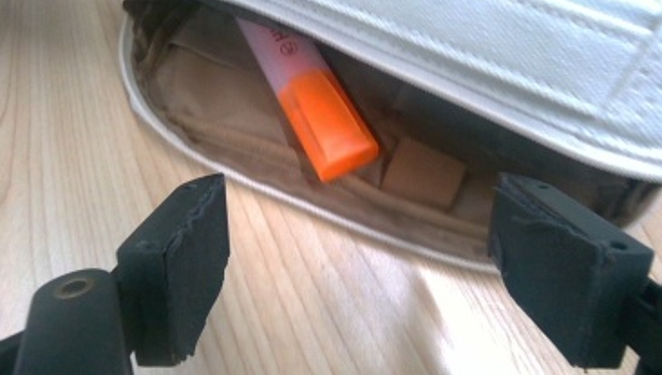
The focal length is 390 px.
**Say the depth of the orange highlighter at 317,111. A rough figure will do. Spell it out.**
one hundred forty-five millimetres

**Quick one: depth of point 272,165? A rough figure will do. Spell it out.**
one hundred sixty-one millimetres

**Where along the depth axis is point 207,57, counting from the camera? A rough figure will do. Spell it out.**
one hundred eighty millimetres

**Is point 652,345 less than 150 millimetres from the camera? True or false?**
true

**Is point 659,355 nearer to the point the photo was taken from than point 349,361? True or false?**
true

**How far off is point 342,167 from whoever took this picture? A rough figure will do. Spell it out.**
one hundred forty-two millimetres

